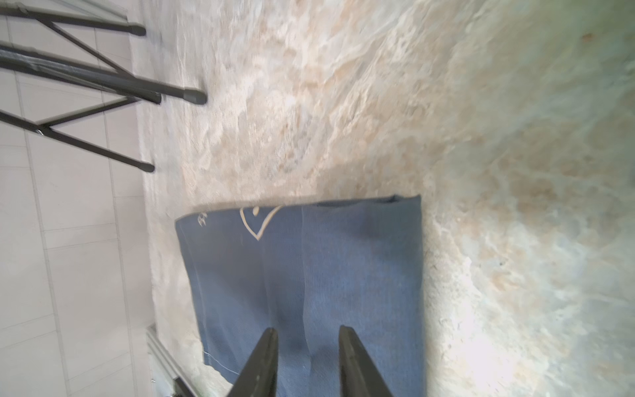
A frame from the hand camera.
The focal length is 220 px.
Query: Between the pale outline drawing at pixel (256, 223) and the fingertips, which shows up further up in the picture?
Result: In the picture, the pale outline drawing at pixel (256, 223) appears further up.
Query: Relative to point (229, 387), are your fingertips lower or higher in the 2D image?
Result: The fingertips are higher in the 2D image.
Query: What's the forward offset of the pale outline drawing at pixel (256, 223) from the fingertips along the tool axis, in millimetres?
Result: 156mm forward.
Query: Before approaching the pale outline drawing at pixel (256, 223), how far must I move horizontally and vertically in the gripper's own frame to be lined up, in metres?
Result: The gripper should go 0.062m left and 0.042m down.
